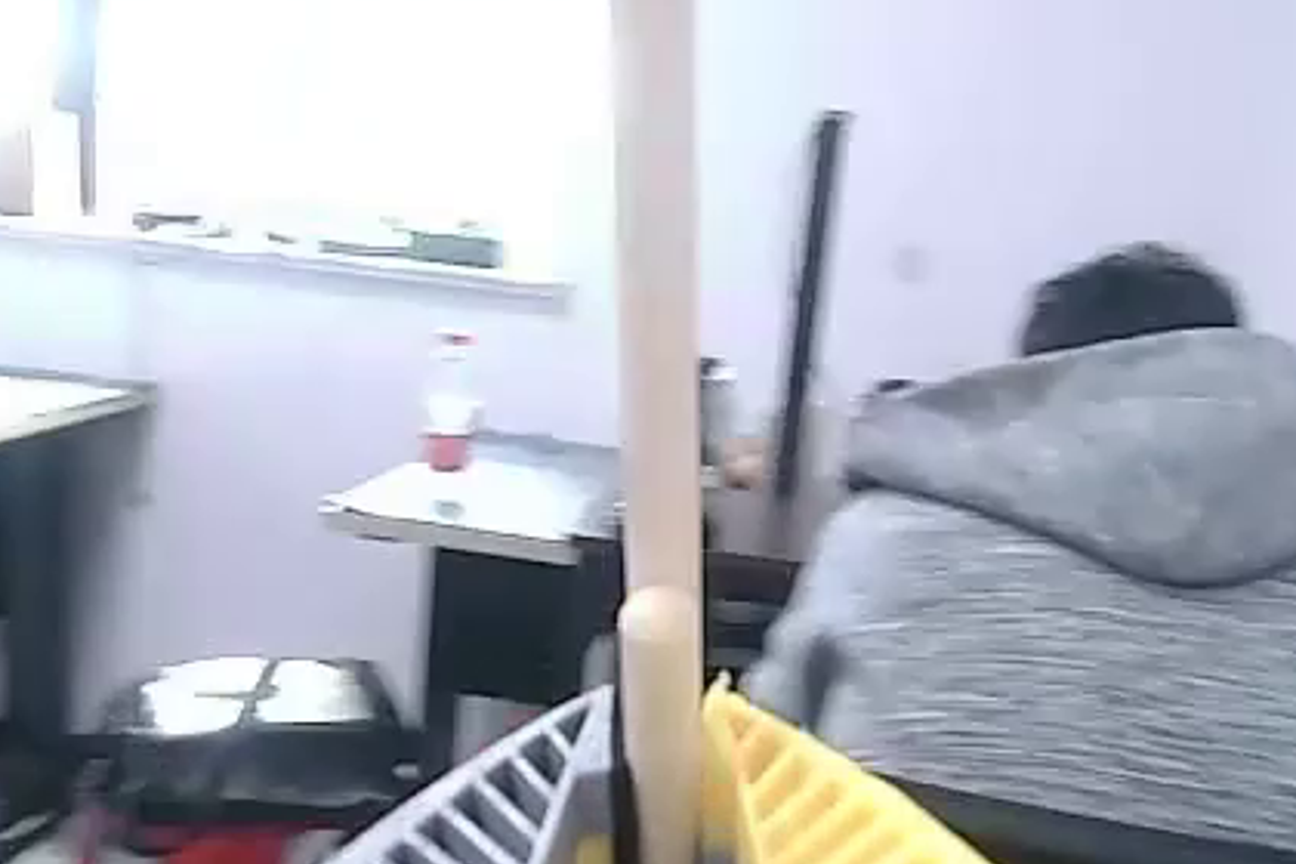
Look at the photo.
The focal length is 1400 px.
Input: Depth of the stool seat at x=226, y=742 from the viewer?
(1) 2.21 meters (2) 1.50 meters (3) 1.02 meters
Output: (2)
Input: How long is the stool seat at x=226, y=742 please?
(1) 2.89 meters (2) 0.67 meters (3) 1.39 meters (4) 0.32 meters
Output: (4)
